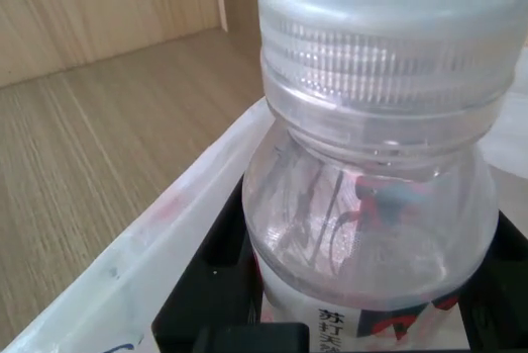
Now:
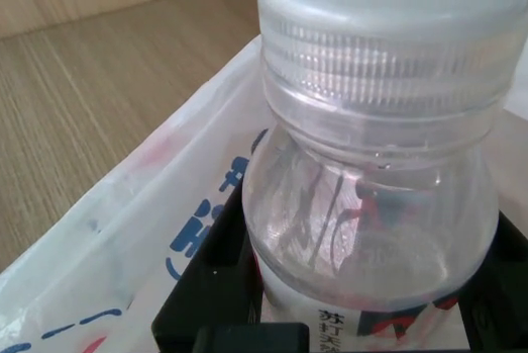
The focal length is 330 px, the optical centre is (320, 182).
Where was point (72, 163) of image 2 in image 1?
[87, 202]
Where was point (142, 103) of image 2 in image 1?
[154, 144]
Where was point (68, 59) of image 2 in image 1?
[84, 100]
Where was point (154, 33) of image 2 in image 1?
[166, 75]
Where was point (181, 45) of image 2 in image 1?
[190, 86]
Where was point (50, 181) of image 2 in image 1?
[66, 220]
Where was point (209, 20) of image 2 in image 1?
[217, 62]
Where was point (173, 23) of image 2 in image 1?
[183, 65]
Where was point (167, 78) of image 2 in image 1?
[177, 119]
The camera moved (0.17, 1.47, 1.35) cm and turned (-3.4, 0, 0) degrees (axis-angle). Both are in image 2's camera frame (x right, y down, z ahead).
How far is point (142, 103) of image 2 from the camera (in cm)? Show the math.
Match in image 1: (154, 144)
Lens distortion: small
With the camera's turn undone = (154, 144) rotated by (3.4, 0, 0) degrees = (153, 124)
Disparity in y = 124 - 103 = 21 px
Pixels from centre = 124 - 182 = -58 px
Depth = (focal length × move down - pixels from centre × move ahead) / disparity = (330 × 1.47 - (-58) × 1.35) / 21 = (485.1 - (-78.3)) / 21 = 563.4 / 21 = 26.8 cm
